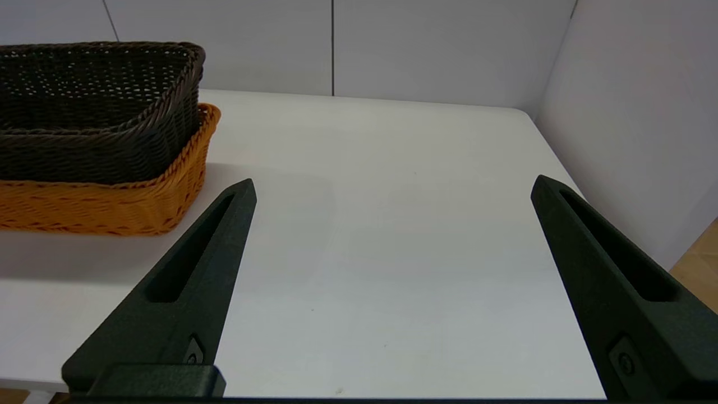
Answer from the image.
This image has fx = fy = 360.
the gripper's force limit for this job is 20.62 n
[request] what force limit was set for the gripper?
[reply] the force limit is 20.62 n.
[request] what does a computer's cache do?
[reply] it keeps often-used data close at hand so the computer can get to it faster.
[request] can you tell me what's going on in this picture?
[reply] a gripper's two dark fingers reach over a mostly empty white table, with a dark basket stacked in an orange one at the left.
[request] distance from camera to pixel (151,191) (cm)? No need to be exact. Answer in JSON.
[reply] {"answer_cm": 34}
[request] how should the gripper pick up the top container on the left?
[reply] grip its rim and lift straight up
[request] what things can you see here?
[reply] two stacked woven baskets, a white table, gripper fingers, pale panels
